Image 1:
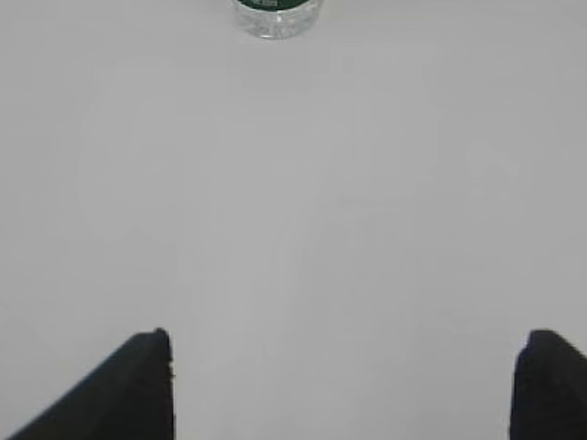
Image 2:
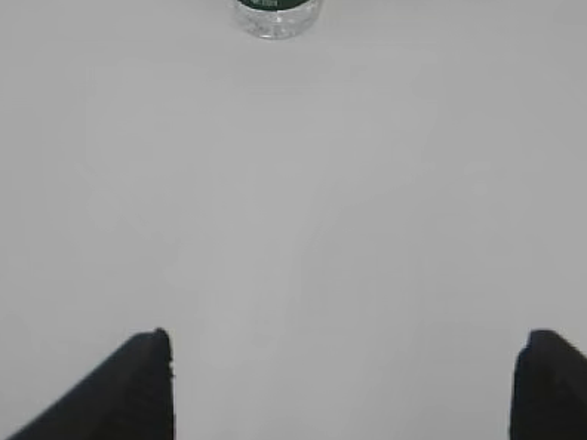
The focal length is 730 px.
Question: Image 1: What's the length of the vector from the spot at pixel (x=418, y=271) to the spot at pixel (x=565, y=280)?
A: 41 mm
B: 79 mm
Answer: B

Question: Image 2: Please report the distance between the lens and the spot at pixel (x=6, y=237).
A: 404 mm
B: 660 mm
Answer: A

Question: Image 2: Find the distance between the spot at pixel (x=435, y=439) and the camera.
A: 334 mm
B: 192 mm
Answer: A

